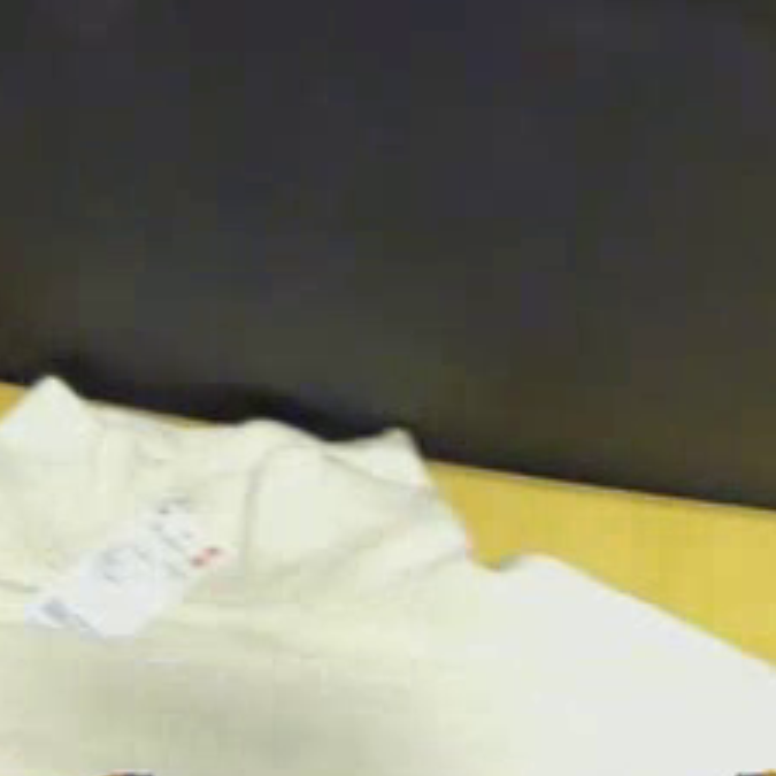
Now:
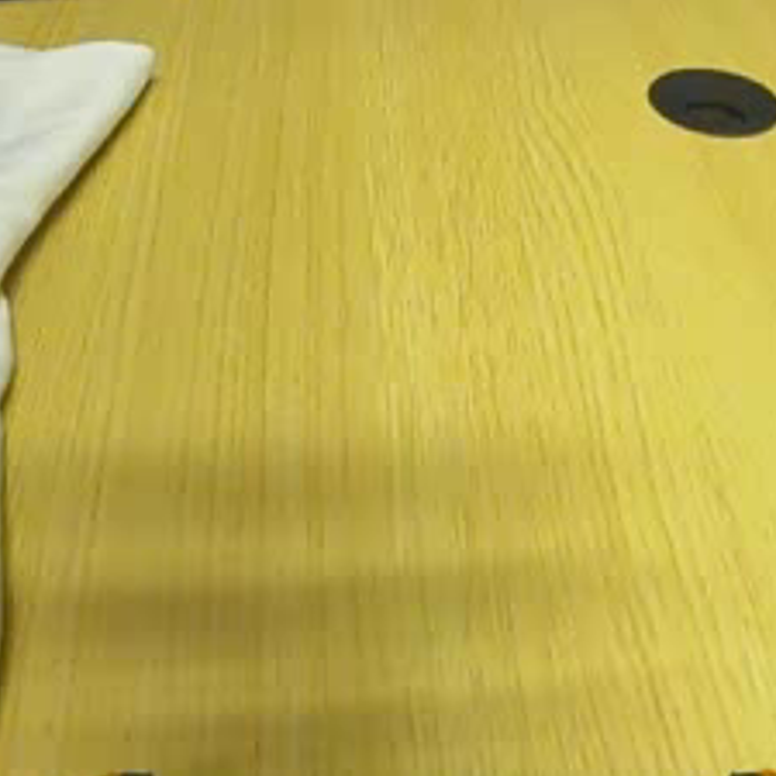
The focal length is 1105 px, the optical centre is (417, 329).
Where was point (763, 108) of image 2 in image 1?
out of view
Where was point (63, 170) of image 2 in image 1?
out of view
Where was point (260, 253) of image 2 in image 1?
out of view
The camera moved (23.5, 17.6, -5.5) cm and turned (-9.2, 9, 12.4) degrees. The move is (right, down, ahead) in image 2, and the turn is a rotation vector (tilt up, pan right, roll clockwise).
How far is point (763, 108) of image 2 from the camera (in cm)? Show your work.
Match in image 1: out of view, so can't triangulate
Depth by eye ≈ 42.4 cm
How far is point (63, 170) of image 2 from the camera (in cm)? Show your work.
Match in image 1: out of view, so can't triangulate
Depth by eye ≈ 37.3 cm
